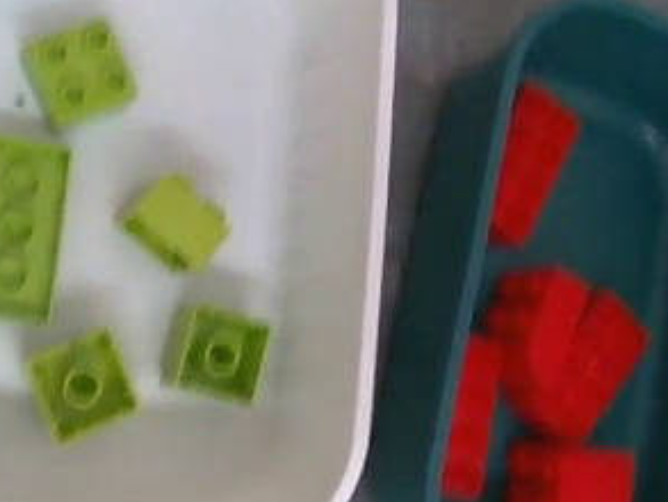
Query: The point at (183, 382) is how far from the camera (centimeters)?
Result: 31.9 cm
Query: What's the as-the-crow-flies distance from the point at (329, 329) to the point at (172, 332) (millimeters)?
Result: 60 mm
